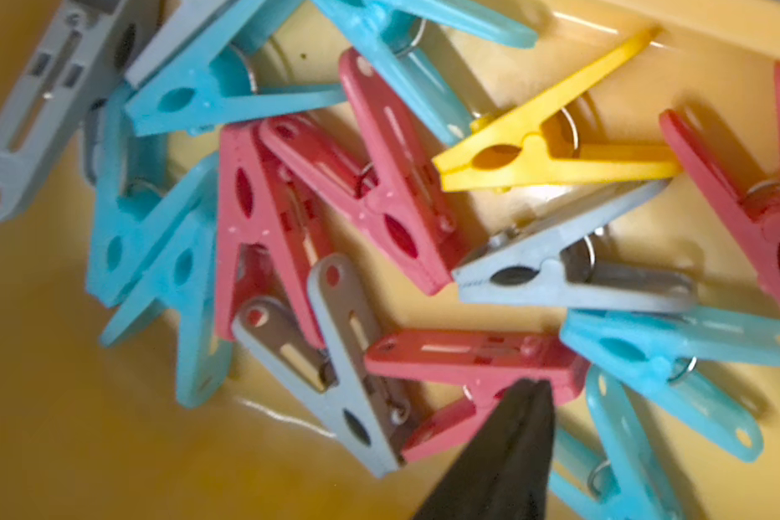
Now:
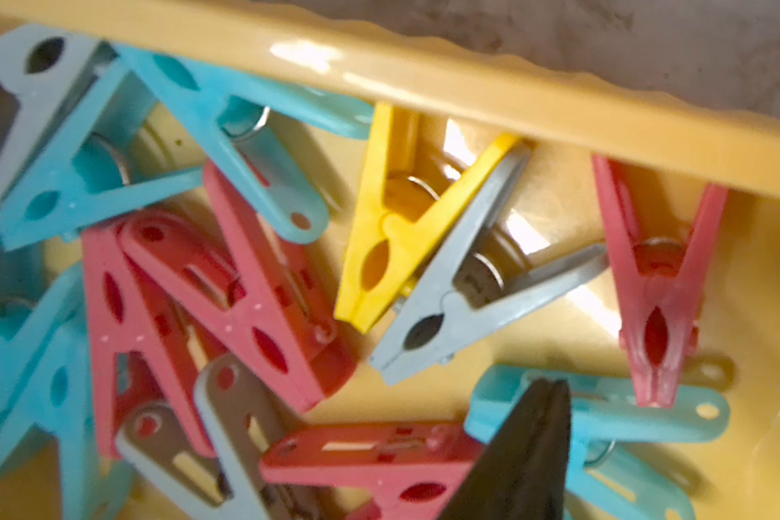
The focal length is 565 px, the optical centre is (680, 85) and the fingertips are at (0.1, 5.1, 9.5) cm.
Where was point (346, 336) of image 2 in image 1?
[464, 228]
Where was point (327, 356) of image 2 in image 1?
[448, 244]
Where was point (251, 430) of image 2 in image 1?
[354, 328]
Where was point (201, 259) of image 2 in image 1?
[328, 157]
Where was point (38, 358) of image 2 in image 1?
[166, 240]
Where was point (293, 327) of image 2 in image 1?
[421, 215]
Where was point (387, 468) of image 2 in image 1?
[484, 369]
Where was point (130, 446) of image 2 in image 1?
[243, 331]
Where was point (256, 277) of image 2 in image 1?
[388, 167]
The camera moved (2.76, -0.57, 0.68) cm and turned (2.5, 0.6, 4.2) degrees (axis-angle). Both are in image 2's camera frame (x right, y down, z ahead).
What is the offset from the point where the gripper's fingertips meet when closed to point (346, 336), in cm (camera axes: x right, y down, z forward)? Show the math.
Same point in image 1: (464, 228)
Lens distortion: small
Without the rotation = (464, 228) rotated by (-2.5, -0.6, -4.2) degrees = (467, 271)
Disparity in x = 467 − 346 = 121 px
Pixels from centre = 467 − 680 = -213 px
Depth = (focal length × move right − pixels from centre × move ahead) ÷ disparity = (565 × 2.76 − (-213) × 0.68) ÷ 121 = (1559.4 − (-144.84)) ÷ 121 = 1704.24 ÷ 121 = 14.1 cm
Right of the camera ≈ -8.4 cm
Down from the camera ≈ 5.8 cm
Offset = (right, down, depth) − fingertips = (-8.4, 5.8, 14.1) − (0.1, 5.1, 9.5) = (-8.5, 0.7, 4.6) cm
Between the fingers? no
